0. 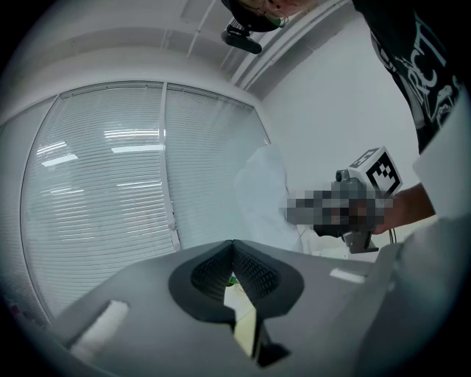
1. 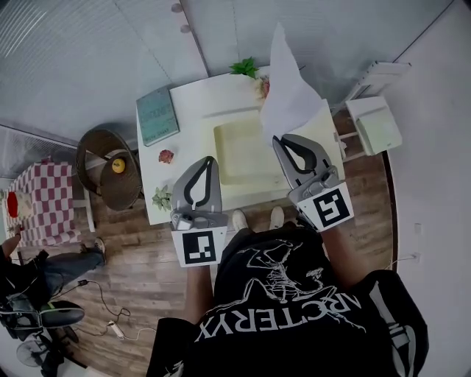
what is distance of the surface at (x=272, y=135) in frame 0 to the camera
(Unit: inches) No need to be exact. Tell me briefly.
Maybe 48 inches.
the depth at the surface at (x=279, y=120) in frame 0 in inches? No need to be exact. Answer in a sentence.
The camera is 48 inches from the surface at (x=279, y=120) in frame 0.
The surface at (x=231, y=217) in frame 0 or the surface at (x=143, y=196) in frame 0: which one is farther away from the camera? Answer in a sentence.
That's the surface at (x=231, y=217) in frame 0.
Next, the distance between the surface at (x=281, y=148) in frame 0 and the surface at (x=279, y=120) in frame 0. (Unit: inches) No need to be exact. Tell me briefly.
14 inches or so.
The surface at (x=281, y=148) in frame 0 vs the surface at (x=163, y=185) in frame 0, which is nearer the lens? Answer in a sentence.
The surface at (x=163, y=185) in frame 0 is nearer the lens.
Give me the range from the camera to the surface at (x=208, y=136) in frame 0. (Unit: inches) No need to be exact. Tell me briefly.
Approximately 30 inches.
